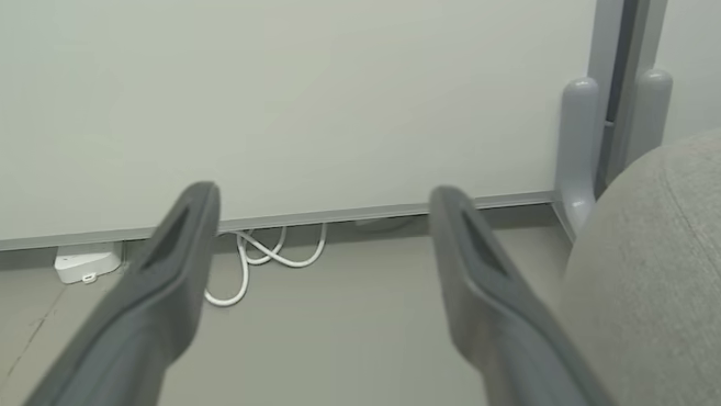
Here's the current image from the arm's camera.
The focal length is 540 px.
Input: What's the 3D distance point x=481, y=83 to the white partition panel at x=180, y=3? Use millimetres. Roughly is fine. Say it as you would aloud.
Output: three hundred forty-nine millimetres
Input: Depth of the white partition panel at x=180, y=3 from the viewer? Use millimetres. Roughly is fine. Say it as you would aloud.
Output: five hundred fifty-seven millimetres
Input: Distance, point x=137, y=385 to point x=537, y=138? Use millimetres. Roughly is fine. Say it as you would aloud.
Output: six hundred sixty-one millimetres
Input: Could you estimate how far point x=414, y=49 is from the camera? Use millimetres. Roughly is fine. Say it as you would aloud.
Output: five hundred ninety-five millimetres
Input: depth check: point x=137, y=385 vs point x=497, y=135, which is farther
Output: point x=497, y=135
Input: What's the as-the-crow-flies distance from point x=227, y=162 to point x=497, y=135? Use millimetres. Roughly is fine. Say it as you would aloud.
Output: three hundred forty-five millimetres
